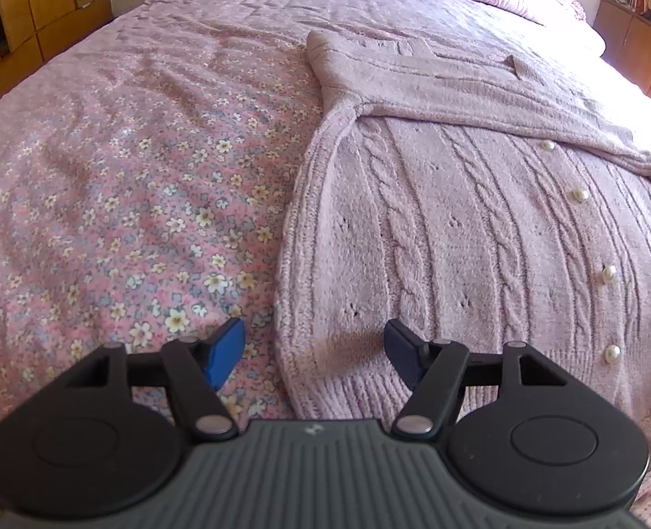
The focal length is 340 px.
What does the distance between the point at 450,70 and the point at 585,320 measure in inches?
11.10

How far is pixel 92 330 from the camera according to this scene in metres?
0.141

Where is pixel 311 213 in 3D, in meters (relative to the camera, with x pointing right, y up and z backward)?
(-0.007, 0.027, -0.181)

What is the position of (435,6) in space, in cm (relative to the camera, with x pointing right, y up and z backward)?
(30.4, 68.4, -69.4)

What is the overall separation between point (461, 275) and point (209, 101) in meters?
0.236

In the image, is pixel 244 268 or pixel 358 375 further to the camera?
pixel 244 268

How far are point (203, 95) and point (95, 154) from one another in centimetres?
10.8

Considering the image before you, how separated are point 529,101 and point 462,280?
0.245 m

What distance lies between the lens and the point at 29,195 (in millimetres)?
194

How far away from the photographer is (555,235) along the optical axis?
0.656ft

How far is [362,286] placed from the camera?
0.559ft

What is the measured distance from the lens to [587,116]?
1.017 feet

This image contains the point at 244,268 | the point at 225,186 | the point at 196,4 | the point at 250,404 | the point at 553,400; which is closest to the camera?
the point at 553,400

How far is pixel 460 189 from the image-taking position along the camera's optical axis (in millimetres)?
212

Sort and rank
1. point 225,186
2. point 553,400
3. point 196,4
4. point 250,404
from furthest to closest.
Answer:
point 196,4 → point 225,186 → point 250,404 → point 553,400

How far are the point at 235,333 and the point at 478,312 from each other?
4.87 inches

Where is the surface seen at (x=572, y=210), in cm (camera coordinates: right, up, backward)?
(19.1, 3.8, -21.3)

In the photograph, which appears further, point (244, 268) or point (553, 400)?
point (244, 268)

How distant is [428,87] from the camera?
28.0 centimetres

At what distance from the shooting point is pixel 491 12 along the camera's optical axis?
0.811 m

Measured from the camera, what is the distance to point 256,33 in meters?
0.384

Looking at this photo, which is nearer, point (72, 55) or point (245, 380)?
point (245, 380)

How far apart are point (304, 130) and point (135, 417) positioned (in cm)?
23.0
